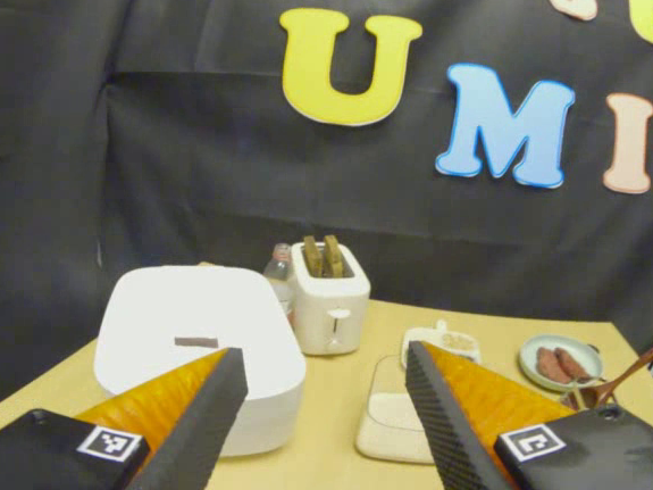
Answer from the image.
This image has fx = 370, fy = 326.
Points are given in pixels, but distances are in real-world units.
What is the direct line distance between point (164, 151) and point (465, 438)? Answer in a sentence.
Between point (164, 151) and point (465, 438), the distance is 1.032 m.

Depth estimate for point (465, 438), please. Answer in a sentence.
Point (465, 438) has a depth from the camera of 0.083 m.

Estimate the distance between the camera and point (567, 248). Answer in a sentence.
The camera is separated from point (567, 248) by 0.836 m.

